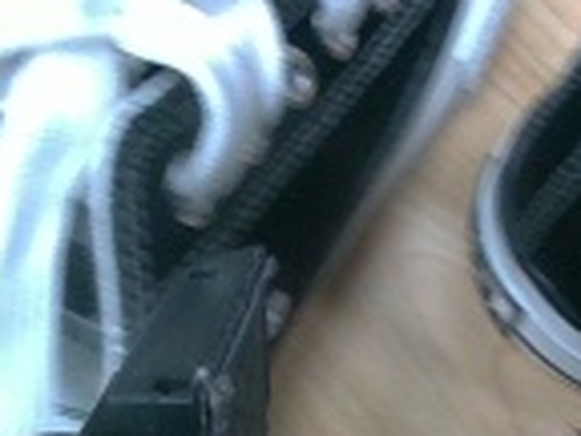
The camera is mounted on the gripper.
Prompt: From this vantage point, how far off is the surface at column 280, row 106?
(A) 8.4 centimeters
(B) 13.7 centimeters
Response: (B)

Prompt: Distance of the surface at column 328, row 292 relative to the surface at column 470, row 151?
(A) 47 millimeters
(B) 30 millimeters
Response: (A)

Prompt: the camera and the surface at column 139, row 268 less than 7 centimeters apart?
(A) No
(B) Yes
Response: (A)

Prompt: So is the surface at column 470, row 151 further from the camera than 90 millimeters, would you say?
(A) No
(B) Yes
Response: (B)

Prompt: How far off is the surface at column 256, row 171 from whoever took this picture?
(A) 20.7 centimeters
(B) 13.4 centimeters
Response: (B)

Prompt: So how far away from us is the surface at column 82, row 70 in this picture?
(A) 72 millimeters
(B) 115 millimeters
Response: (B)

